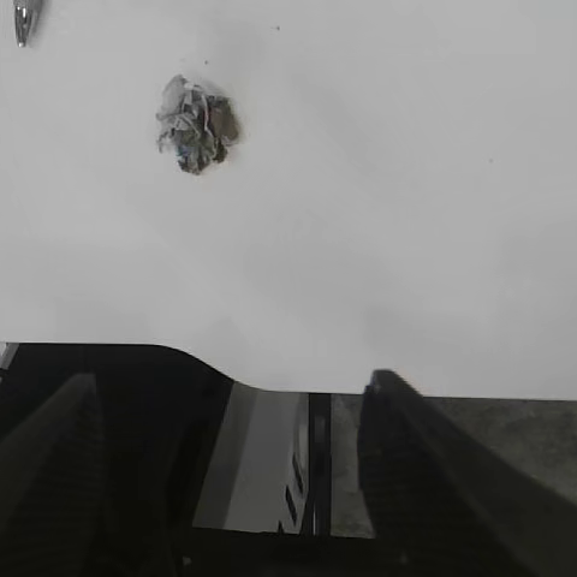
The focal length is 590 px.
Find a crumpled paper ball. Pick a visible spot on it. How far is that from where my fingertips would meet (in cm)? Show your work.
Where the fingertips would meet: pixel (227, 389), depth ≈ 12.1 cm
Crumpled paper ball: pixel (196, 126), depth ≈ 24.6 cm
Forward = object depth - fingertip depth = 24.6 - 12.1 = 12.5 cm
Right of the fingertips ≈ -1.4 cm
Down from the fingertips ≈ -8.3 cm
Distance = √(forward² + right² + down²) = √(12.5² + (-1.4)² + (-8.3)²) = 15.1 cm
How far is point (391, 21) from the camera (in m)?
0.245
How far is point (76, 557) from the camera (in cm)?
10.2
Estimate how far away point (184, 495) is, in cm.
58.0
